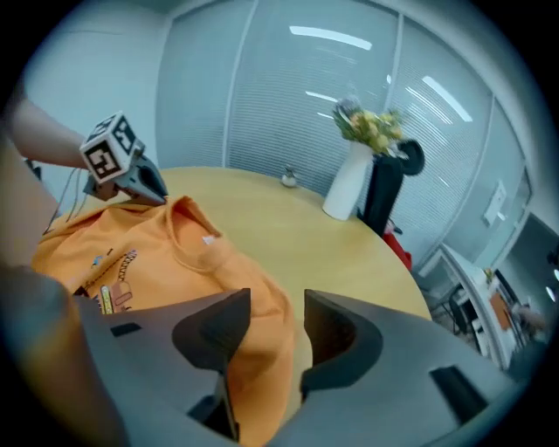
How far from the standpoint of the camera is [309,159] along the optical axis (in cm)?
88.6

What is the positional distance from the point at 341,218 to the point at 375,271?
20.1cm

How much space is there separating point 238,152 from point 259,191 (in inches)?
31.11

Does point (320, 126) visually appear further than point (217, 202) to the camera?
Yes

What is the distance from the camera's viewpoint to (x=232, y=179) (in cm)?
47.9

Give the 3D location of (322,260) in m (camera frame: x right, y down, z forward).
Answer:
(0.088, 0.067, 0.238)

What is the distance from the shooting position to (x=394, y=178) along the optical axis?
1.211ft

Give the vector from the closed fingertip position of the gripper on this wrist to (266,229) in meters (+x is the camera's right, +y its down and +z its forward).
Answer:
(-0.013, -0.046, 0.170)

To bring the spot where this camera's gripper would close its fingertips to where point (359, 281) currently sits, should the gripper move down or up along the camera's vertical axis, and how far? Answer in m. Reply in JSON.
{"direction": "down", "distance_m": 0.052}

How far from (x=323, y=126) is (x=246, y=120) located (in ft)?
1.86

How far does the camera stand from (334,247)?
0.28m

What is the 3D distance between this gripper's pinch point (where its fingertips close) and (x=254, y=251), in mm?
114

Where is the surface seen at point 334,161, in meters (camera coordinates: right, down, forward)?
(0.418, -0.462, 0.839)

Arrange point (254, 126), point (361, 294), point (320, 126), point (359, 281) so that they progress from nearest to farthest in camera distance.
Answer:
point (361, 294)
point (359, 281)
point (320, 126)
point (254, 126)

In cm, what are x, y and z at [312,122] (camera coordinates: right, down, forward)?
(24.5, -70.2, 74.6)

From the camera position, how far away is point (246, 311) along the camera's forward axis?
93 mm

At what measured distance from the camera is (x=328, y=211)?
0.41 metres

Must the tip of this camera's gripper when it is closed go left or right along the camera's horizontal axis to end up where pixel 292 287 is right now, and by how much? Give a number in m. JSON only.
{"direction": "right", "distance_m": 0.030}

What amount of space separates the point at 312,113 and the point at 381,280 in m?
1.00

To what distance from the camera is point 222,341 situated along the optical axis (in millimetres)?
60

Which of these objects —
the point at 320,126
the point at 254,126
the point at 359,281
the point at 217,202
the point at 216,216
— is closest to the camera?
the point at 359,281

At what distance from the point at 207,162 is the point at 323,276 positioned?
1.32 meters

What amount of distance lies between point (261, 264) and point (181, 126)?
1552 millimetres

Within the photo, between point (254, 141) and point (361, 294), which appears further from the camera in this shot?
point (254, 141)

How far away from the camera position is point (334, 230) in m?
0.34

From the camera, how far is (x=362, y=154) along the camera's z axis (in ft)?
1.00

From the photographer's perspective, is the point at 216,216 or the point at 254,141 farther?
the point at 254,141
